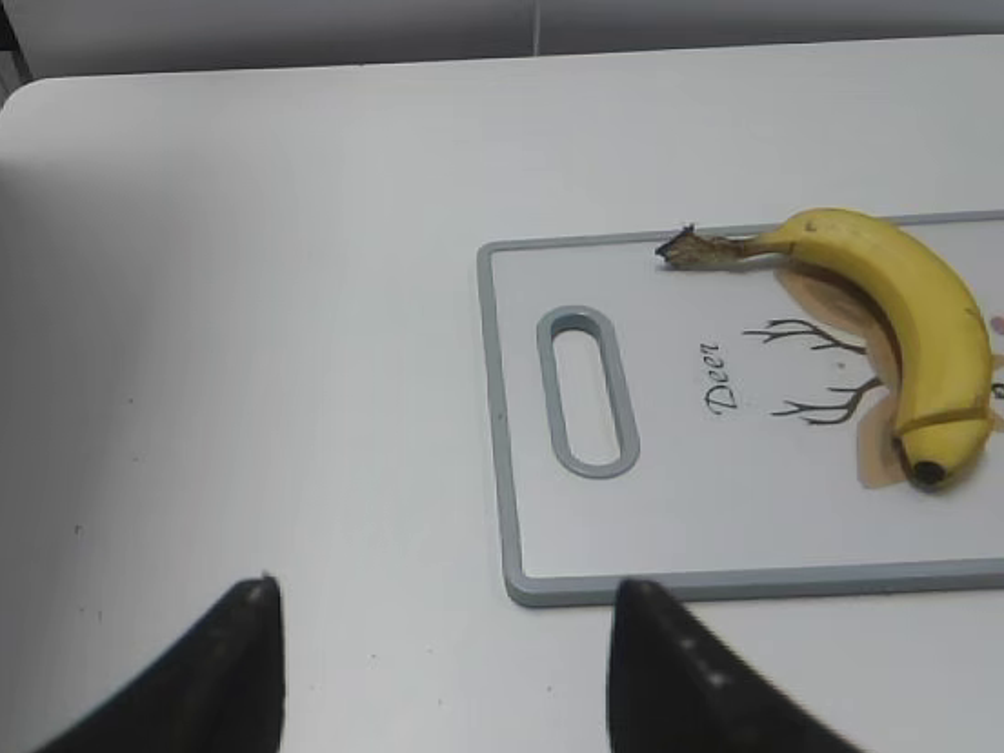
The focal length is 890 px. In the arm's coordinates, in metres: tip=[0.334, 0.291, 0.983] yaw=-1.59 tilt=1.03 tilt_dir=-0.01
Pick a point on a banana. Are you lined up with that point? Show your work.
Banana: pixel (943, 426)
Going straight down, the gripper lands: below the image
Offset right in the image ~ 0.216 m
Offset up in the image ~ 0.190 m
Image right, in the arm's axes = (cos(yaw), sin(yaw)) = (cos(-1.59), sin(-1.59)) = (-0.019, -1.000)
Image up, in the arm's axes = (-sin(yaw), cos(yaw)) = (1.000, -0.019)
Move = offset right * image right + offset up * image up = 0.216 * (-0.019, -1.000) + 0.190 * (1.000, -0.019) = (0.186, -0.220) m
Target = tip + move = (0.334, 0.291) + (0.186, -0.220) = (0.520, 0.071) m
Distance to move = sqrt(0.186**2 + (-0.220)**2) = 0.288 m
Lined up (within 0.02 m)? 0.288 >= 0.02, so no
